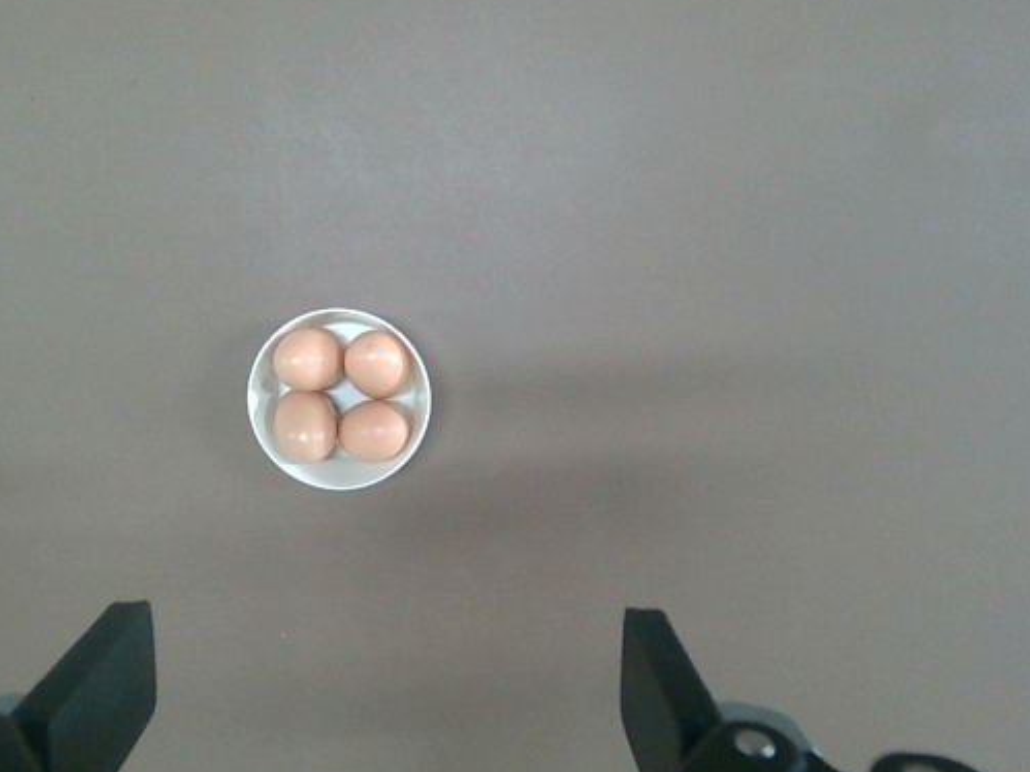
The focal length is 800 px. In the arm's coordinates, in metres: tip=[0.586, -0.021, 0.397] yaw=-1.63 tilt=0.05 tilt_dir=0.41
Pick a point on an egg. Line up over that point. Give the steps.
Egg: pixel (304, 413)
Going straight down, the gripper lands at: (441, 379)
Error right in the image ≈ -0.087 m
Error up in the image ≈ -0.015 m
Image right, in the arm's axes = (cos(yaw), sin(yaw)) = (cos(-1.63), sin(-1.63)) = (-0.059, -0.998)
Image up, in the arm's axes = (-sin(yaw), cos(yaw)) = (0.998, -0.059)
Move = error right × image right + error up × image up = -0.087 × (-0.059, -0.998) + (-0.015) × (0.998, -0.059) = (-0.010, 0.088) m
Goal = tip + move = (0.586, -0.021) + (-0.010, 0.088) = (0.576, 0.067) m
Length of the move = √((-0.010)² + 0.088²) = 0.089 m
Lined up to begin with (within 0.02 m)? 0.089 ≥ 0.02, so no
